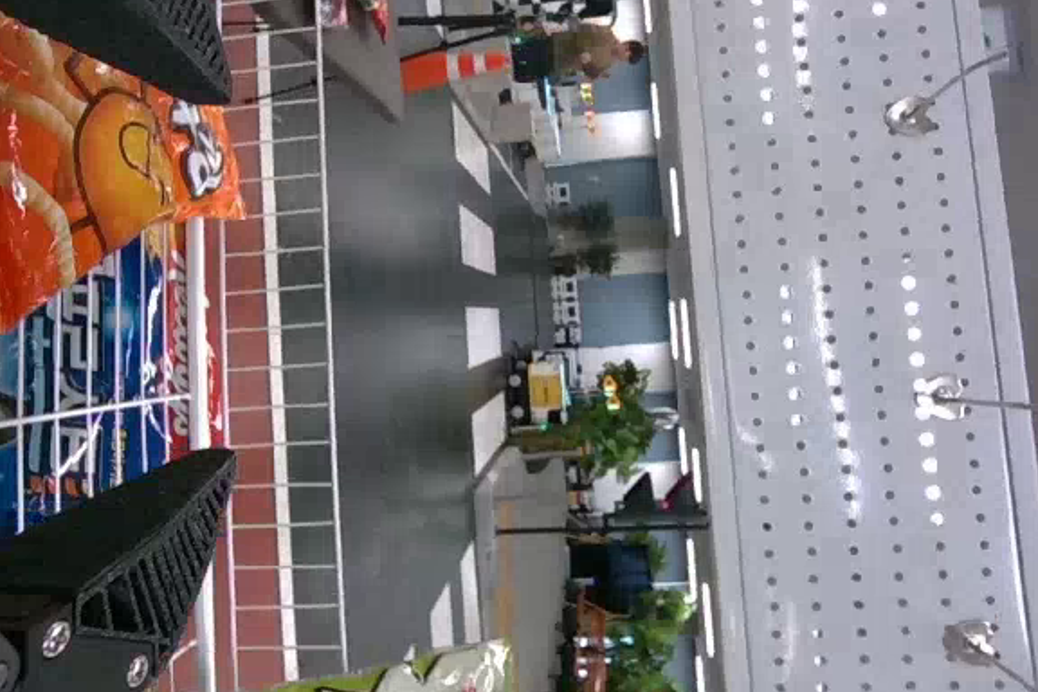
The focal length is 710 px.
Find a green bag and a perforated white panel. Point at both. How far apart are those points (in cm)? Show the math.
Green bag: pixel (453, 680), depth ≈ 44.5 cm
Perforated white panel: pixel (847, 298), depth ≈ 44.6 cm
Offset across the image ≈ 34.7 cm
Depth offset = 44.6 - 44.5 = 0.1 cm
Total distance = √(offset across the image² + depth offset²) = √(34.7² + 0.1²) = 34.7 cm
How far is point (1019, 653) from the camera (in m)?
0.42
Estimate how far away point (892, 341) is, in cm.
44.2
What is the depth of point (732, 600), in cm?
43.8
